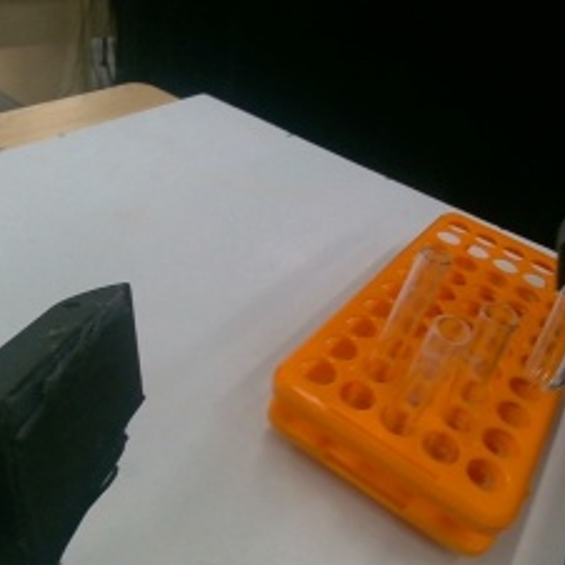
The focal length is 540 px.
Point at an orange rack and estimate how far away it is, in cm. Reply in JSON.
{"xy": [443, 468], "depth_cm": 23.4}
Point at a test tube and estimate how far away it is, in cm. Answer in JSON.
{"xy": [431, 263], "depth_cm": 24.3}
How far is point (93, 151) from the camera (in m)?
0.482
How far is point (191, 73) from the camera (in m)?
1.437
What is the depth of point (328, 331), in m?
0.288
